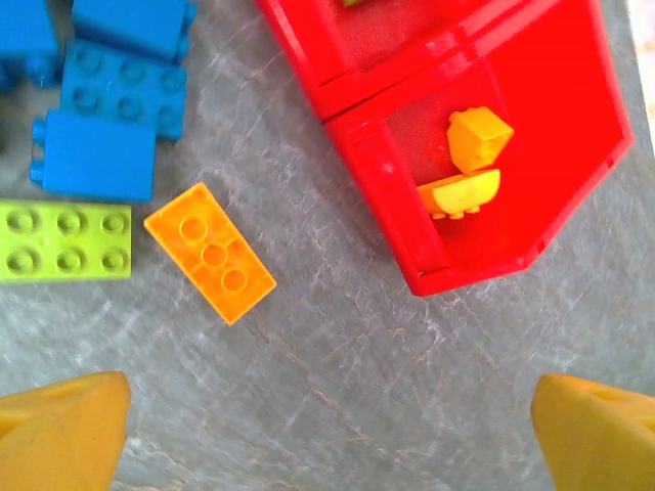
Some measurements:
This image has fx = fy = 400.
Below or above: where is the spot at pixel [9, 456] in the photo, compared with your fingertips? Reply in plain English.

In the photo, the spot at pixel [9, 456] is below the fingertips.

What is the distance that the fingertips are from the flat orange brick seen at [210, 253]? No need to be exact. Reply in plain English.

roughly 119mm

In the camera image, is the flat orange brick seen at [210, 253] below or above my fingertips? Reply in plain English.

The flat orange brick seen at [210, 253] appears above the fingertips in the camera image.

